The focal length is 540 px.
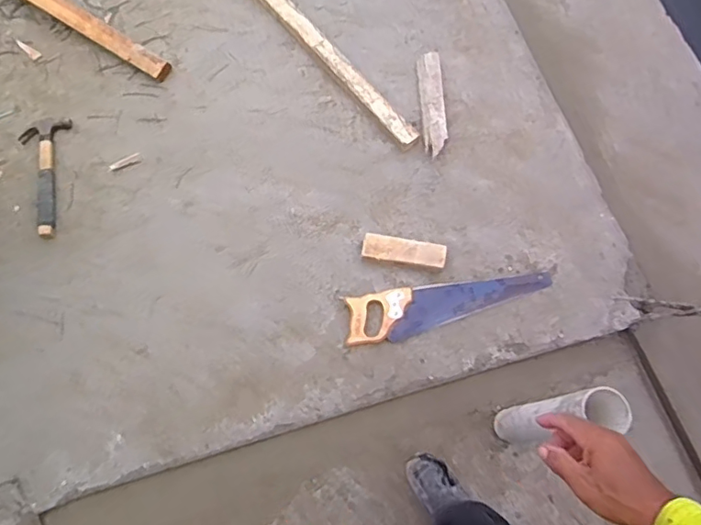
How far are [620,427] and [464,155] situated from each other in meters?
0.867

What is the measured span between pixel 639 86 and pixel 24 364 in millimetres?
1864

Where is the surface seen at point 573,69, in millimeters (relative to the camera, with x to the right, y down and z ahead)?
(668, -577, 1619)

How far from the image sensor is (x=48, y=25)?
5.306ft

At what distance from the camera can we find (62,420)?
1284mm

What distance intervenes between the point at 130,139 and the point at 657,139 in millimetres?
1493

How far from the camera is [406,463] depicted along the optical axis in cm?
124.3

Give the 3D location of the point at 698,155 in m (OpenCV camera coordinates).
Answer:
(0.996, -0.306, 1.549)

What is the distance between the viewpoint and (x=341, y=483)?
1.267 meters

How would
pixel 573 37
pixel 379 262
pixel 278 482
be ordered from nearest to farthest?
1. pixel 278 482
2. pixel 379 262
3. pixel 573 37

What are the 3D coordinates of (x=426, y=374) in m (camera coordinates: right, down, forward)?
(0.184, 0.270, 1.314)

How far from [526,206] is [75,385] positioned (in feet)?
4.027

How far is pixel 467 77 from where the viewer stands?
5.139 feet

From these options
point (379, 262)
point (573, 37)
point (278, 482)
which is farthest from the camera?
point (573, 37)

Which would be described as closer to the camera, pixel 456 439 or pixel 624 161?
pixel 456 439

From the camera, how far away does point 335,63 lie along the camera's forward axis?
1.555m

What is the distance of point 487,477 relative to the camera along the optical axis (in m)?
1.270

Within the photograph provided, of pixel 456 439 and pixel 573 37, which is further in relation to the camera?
pixel 573 37

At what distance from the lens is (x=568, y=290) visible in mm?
1382

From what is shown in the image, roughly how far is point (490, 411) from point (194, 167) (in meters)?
0.991

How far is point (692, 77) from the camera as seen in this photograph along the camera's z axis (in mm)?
1599

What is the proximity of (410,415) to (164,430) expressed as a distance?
0.585 m

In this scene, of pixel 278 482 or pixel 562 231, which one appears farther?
pixel 562 231
